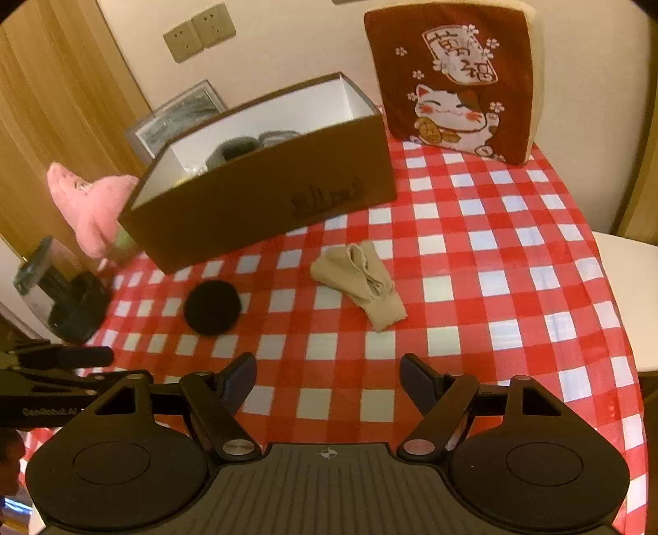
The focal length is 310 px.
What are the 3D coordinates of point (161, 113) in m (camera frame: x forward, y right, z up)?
(0.509, -0.358, 0.364)

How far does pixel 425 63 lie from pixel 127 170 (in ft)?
2.15

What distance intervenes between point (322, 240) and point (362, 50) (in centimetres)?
44.3

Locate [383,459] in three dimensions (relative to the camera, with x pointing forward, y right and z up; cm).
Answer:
(5.4, 1.1, -3.5)

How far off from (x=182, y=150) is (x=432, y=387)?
58.1cm

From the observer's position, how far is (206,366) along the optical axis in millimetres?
297

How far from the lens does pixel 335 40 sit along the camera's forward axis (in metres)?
0.47

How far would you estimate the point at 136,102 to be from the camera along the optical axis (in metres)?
0.56

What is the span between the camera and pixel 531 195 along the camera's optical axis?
1.013 ft

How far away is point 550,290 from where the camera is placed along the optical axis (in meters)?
0.24

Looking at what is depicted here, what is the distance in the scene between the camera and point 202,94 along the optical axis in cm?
54.5

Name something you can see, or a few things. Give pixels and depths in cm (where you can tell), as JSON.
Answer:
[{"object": "pink plush toy", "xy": [90, 205], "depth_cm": 38.5}, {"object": "dark glass jar", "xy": [61, 292]}, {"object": "beige sock", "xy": [362, 283], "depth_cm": 28.6}, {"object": "brown cardboard box", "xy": [263, 197], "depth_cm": 33.9}, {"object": "red lucky-cat cushion", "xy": [457, 78], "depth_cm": 30.5}]

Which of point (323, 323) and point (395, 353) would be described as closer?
point (395, 353)

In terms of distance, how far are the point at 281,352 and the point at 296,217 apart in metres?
0.17

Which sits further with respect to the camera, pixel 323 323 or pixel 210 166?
pixel 210 166

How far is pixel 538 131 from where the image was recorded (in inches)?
21.11

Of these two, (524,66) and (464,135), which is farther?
(464,135)

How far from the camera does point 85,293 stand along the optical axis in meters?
0.36
